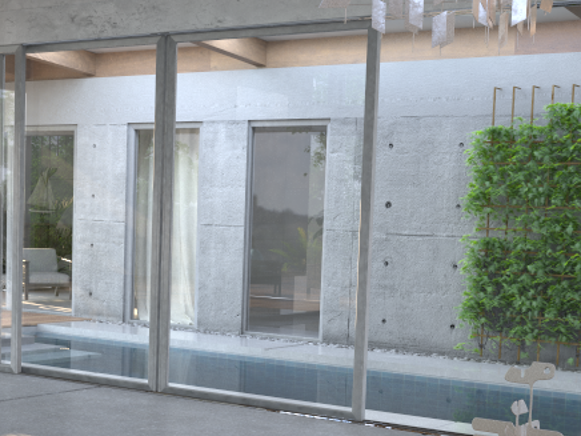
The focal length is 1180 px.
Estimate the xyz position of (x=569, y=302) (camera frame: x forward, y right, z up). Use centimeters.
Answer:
(1144, 269, -81)

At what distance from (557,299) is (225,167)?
13.8 ft

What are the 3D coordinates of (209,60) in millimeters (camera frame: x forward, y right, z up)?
(8889, -600, 1156)

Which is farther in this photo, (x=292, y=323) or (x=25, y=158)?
(x=25, y=158)

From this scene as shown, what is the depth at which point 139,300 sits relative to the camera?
923 cm

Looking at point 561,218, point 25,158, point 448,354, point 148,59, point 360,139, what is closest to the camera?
point 360,139

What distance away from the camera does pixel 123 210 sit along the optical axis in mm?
9337

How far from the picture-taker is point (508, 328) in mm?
11736

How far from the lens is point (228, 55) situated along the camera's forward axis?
8792 millimetres

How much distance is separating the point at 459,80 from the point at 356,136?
173 inches

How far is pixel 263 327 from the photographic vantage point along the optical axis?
8578mm

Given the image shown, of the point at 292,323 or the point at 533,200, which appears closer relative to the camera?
the point at 292,323

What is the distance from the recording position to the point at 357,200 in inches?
322

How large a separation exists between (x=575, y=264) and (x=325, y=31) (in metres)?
4.32

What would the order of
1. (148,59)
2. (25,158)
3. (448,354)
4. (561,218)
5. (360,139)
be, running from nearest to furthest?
(360,139) < (148,59) < (25,158) < (561,218) < (448,354)

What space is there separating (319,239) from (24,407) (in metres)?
2.38

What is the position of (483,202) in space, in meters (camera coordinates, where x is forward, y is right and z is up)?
(11.88, 1.91, 0.15)

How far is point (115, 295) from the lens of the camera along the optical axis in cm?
937

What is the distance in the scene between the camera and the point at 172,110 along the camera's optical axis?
9.07 m

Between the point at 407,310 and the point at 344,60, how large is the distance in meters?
4.85

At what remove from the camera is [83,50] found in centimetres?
959

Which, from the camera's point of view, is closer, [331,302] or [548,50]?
[331,302]

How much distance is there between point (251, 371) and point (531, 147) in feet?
14.5
